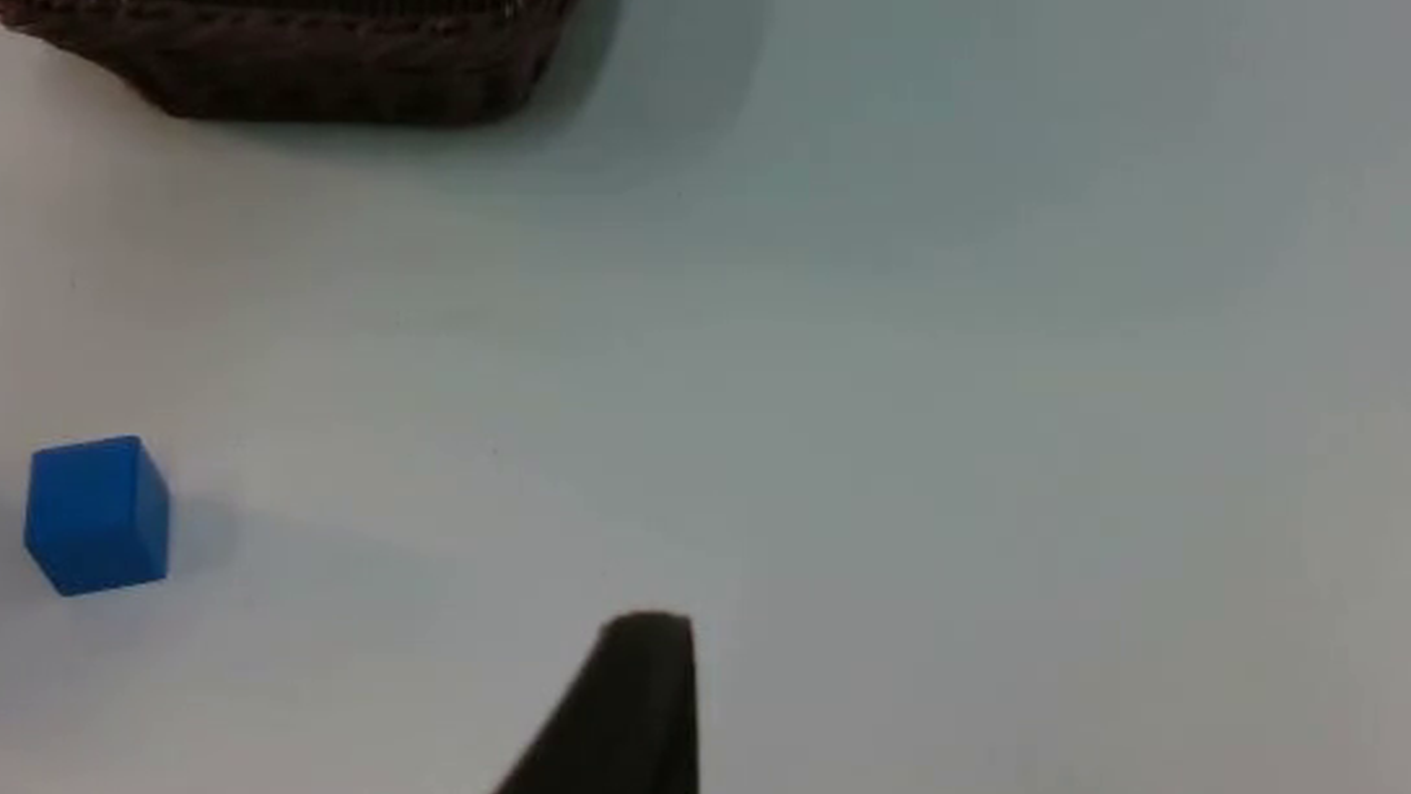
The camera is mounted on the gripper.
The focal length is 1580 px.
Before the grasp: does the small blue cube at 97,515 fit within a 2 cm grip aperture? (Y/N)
N.
